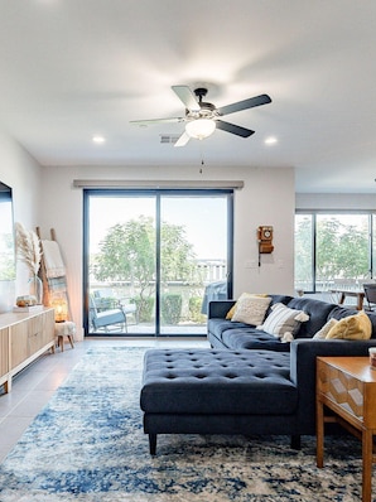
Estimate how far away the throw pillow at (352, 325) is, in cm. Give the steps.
Opposite edges: (328, 331), (372, 331)
Real size: about 28.3 cm
Apparent size = 372 - 328 = 44 px
Focal length: about 390 px
Distance = focal length * real size / apparent size = 390 * 28.3 / 44 = 250.8 cm
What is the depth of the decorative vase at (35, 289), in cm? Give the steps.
Opposite edges: (36, 275), (35, 304)
Real size: about 37.8 cm
Apparent size = sqrt((36 - 35)^2 + (304 - 275)^2) = 29 px
Distance = focal length * real size / apparent size = 390 * 37.8 / 29 = 508.3 cm
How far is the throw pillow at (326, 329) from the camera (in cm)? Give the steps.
Opposite edges: (336, 319), (316, 340)
Real size: about 20.8 cm
Apparent size = sqrt((336 - 316)^2 + (340 - 319)^2) = 29 px
Distance = focal length * real size / apparent size = 390 * 20.8 / 29 = 279.7 cm
